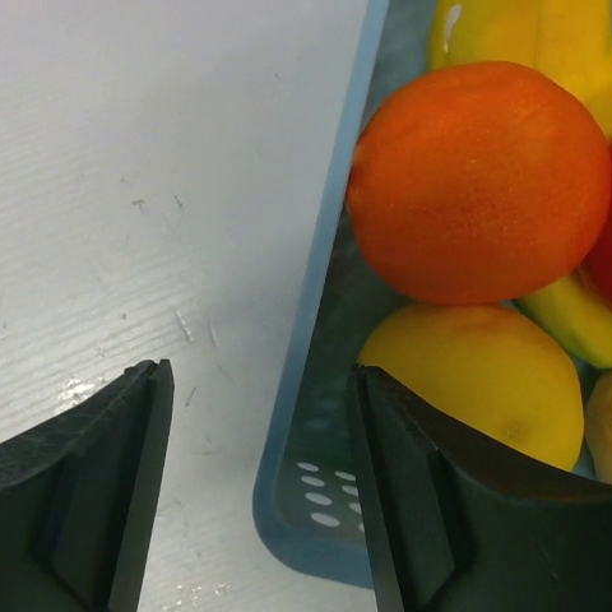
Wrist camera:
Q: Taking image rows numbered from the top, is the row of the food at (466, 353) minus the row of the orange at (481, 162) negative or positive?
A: positive
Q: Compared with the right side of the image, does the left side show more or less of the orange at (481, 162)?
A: less
